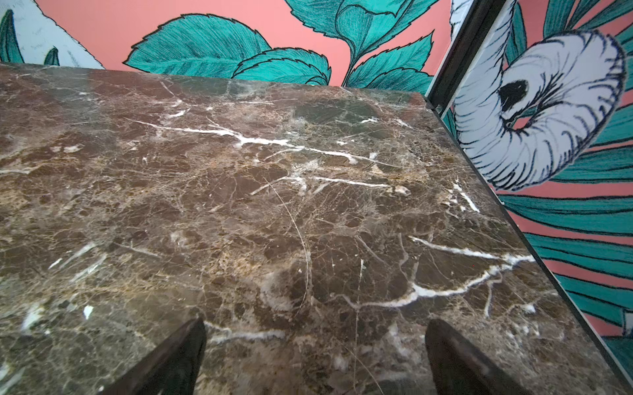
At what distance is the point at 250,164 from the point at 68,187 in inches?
6.34

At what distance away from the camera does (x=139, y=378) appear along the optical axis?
0.063 metres

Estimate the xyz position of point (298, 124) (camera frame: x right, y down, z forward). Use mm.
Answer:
(-21, -97, 295)

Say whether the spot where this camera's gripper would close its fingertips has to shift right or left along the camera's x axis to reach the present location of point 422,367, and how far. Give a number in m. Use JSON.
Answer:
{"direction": "right", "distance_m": 0.073}

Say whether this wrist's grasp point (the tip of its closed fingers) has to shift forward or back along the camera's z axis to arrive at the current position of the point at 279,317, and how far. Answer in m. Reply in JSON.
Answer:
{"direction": "forward", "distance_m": 0.061}

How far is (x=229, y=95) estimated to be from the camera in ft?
1.047

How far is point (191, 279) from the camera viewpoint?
0.165m

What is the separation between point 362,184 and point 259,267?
0.133 m

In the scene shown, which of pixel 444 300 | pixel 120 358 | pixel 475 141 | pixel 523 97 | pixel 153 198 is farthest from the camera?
pixel 475 141

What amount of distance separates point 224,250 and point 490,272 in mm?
226

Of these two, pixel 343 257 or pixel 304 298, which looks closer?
pixel 304 298

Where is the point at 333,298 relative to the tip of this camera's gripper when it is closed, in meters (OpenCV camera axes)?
(0.016, 0.016, 0.072)

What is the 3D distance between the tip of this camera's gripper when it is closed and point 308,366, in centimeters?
6.5

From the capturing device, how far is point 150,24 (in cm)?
33.1

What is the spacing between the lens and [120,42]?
0.343 metres

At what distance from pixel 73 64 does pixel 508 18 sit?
66.3cm

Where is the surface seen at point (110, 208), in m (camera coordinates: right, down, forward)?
(-0.177, 0.005, 0.193)

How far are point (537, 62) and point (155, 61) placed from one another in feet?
1.791

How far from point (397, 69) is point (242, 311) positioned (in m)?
0.432

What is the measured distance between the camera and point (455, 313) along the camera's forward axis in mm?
168

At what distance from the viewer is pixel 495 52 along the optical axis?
1.090 ft

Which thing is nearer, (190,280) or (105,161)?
(190,280)

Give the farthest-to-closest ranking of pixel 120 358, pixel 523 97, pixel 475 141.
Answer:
pixel 475 141
pixel 523 97
pixel 120 358

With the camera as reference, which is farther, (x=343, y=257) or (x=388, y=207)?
(x=388, y=207)

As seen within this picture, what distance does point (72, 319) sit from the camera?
14.2cm

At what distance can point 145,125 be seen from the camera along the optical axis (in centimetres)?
26.2

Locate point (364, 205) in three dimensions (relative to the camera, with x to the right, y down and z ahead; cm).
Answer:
(5.1, 0.3, 22.4)
